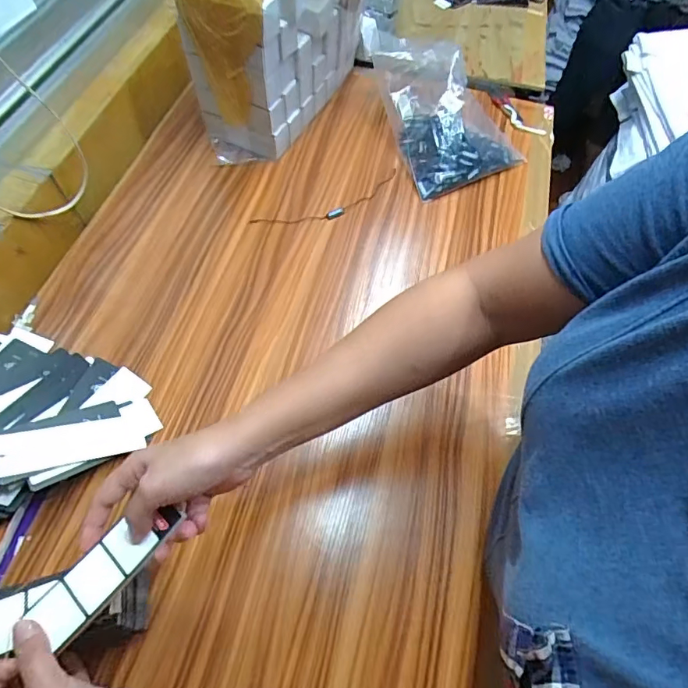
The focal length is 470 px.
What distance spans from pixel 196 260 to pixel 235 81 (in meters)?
0.24

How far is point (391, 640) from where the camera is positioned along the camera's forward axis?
1.434ft

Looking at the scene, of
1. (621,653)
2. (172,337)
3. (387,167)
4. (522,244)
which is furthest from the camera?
(387,167)

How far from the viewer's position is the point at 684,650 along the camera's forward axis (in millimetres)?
160

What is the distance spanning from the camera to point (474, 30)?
2.973 ft

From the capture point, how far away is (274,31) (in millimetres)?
554

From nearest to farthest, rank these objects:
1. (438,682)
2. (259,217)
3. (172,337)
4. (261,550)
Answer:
(438,682) → (261,550) → (172,337) → (259,217)

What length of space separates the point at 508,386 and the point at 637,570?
1.177 ft

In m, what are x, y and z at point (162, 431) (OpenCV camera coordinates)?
(-0.190, 0.091, 0.504)

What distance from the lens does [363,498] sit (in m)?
0.49

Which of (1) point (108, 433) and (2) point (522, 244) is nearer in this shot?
(2) point (522, 244)

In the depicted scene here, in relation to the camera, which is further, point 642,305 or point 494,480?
point 494,480

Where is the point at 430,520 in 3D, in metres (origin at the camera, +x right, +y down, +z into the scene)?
(0.089, 0.178, 0.479)

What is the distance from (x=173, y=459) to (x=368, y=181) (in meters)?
0.50

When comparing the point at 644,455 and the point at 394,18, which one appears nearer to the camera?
the point at 644,455

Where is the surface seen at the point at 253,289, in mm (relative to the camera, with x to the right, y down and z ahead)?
(-116, -71, 603)

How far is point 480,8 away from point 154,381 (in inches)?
39.18

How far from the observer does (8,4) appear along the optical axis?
58.5cm

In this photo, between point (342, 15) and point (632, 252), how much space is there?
0.63 m

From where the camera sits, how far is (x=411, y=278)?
616 millimetres

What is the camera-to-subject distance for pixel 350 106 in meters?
0.76

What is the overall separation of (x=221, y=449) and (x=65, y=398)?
0.782ft

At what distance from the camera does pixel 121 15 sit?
24.49 inches
